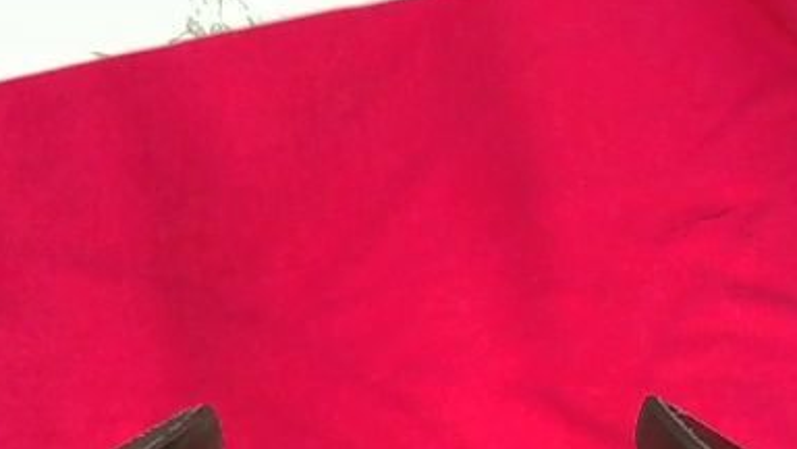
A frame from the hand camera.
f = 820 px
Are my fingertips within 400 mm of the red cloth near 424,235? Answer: Yes.
